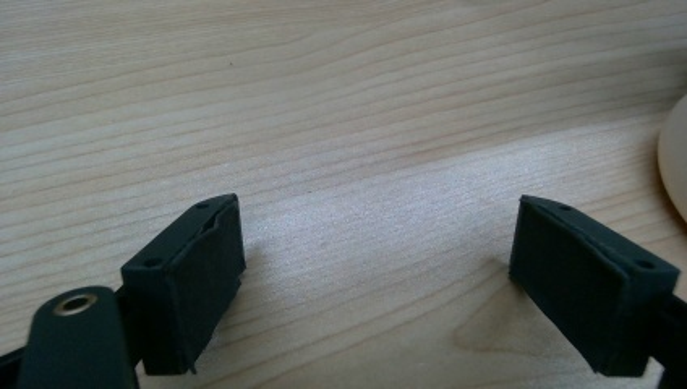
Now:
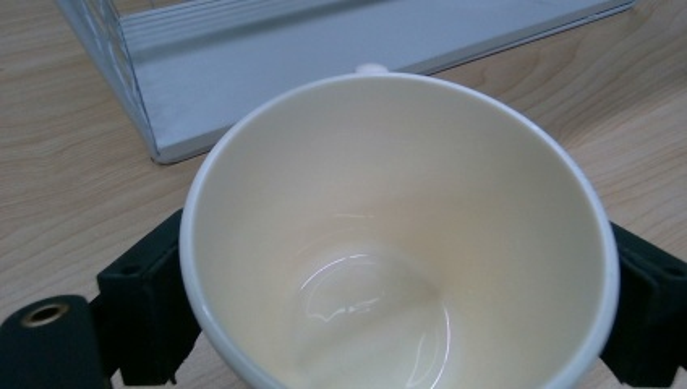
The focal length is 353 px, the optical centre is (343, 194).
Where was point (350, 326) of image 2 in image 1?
out of view
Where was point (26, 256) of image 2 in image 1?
[335, 58]
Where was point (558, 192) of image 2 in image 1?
out of view
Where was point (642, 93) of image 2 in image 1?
out of view
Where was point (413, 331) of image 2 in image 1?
out of view
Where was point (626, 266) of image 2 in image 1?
on the gripper
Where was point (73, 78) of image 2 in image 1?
out of view
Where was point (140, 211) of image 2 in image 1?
[445, 35]
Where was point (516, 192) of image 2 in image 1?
out of view
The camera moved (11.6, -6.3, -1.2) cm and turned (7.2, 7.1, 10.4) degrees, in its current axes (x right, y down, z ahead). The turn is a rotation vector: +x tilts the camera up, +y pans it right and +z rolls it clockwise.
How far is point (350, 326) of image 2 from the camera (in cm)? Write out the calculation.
Same point in image 1: out of view, so can't triangulate
Depth ≈ 11.5 cm
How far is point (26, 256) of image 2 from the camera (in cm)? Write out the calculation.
Same point in image 1: (335, 58)
Lens distortion: small
Corrected for the turn = (335, 58) rotated by (-7.2, -7.1, -10.4) degrees = (272, 113)
Shift in x = 272 - 26 = 246 px
Pixels from centre = 272 - 343 = -71 px
Depth = (focal length * move right - pixels from centre * move ahead) / shift = (353 * 11.6 - (-71) * (-1.2)) / 246 = (4094.8 - 85.2) / 246 = 4009.6 / 246 = 16.3 cm
